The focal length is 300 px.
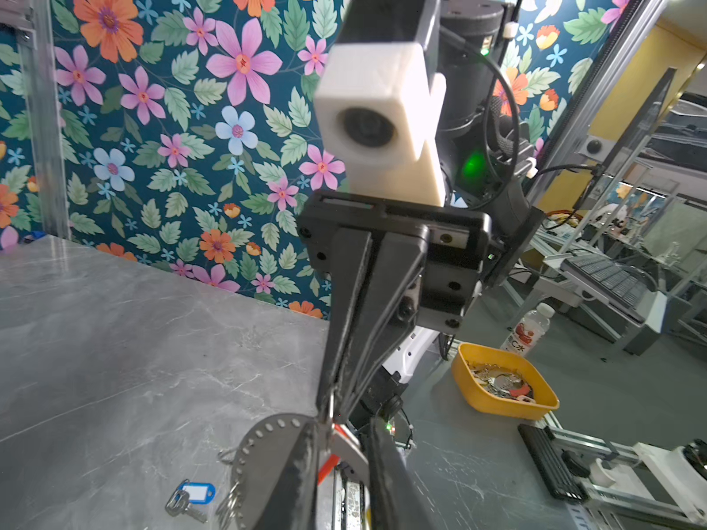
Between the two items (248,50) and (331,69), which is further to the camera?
(248,50)

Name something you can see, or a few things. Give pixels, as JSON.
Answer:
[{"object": "keyring", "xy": [260, 454]}]

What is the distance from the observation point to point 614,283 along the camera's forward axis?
59.0 cm

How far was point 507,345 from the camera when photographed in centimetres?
88.8

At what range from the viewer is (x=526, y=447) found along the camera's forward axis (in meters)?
0.662

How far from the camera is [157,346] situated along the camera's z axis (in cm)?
53.7

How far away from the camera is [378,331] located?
137mm

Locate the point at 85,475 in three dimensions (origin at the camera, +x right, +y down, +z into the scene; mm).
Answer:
(-335, 246, 359)

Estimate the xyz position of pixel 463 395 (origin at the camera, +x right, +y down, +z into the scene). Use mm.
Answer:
(262, 293, 710)

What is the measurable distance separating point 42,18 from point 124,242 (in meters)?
0.423

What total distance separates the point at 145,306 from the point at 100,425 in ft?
0.795

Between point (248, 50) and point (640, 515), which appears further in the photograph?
point (640, 515)

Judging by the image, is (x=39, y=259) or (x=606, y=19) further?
(x=39, y=259)

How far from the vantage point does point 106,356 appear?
1.594 ft

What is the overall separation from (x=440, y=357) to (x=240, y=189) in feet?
2.130

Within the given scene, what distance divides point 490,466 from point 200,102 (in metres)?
0.899

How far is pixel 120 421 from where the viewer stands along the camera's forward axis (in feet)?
1.373

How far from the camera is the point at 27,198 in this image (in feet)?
2.044
